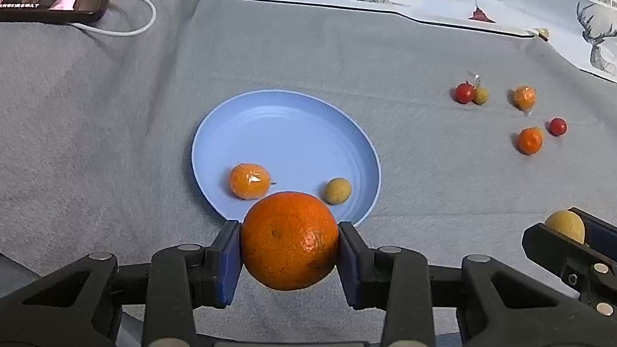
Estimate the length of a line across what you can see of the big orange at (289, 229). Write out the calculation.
Physical size ≈ 3.4 cm
Opposite edges: (289, 191), (289, 289)
Size in the image = 289 − 191 = 98 px
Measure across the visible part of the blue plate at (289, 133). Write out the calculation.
Physical size ≈ 19.9 cm
Opposite edges: (192, 152), (378, 159)
Size in the image = √((378 − 192)² + (159 − 152)²) = 186 px
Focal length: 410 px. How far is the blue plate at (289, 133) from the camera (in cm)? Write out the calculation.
Distance from the camera = focal length × physical size ÷ size in the image = 410 × 19.9 ÷ 186 = 43.9 cm
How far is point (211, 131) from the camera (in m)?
0.429
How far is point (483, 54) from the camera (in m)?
0.672
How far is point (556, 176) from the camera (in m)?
0.511
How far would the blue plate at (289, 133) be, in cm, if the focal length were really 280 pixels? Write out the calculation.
Distance from the camera = focal length × physical size ÷ size in the image = 280 × 19.9 ÷ 186 = 30.0 cm
